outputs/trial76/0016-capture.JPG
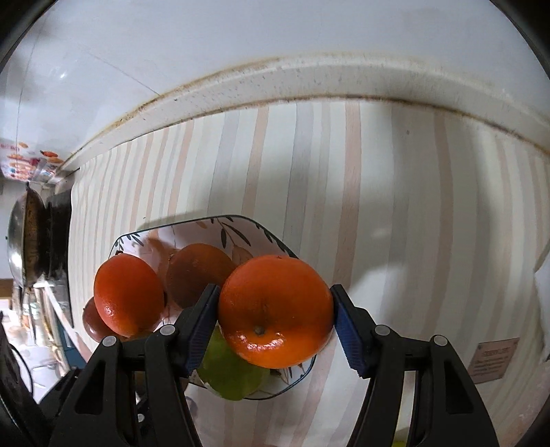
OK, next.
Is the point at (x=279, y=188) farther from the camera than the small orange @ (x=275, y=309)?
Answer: Yes.
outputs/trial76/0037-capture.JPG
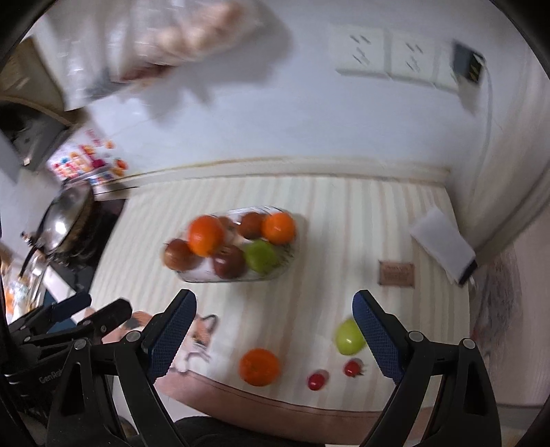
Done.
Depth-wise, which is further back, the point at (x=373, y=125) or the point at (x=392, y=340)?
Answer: The point at (x=373, y=125).
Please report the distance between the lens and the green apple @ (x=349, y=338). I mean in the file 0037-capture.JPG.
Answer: 273 mm.
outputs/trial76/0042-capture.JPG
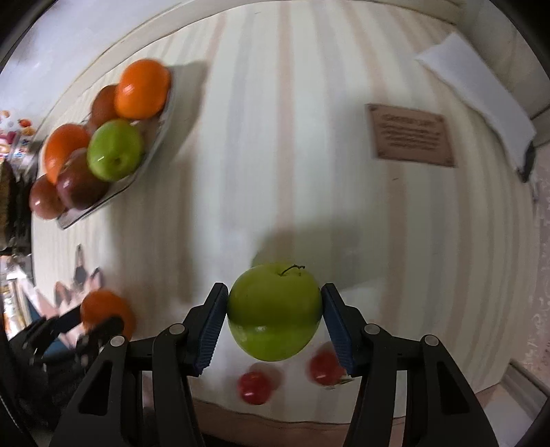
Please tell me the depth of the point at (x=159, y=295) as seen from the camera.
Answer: 167 mm.
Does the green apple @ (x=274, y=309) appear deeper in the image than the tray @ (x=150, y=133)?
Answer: No.
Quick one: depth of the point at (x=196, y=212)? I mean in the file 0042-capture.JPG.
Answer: 159 mm.
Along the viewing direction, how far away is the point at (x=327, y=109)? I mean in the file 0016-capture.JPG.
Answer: 162 mm.
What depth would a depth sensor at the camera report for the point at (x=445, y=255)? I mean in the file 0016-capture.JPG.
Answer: 124 mm.
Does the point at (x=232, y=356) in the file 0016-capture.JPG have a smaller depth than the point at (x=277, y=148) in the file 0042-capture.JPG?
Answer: Yes.
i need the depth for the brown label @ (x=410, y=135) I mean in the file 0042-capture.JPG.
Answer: 125 mm.
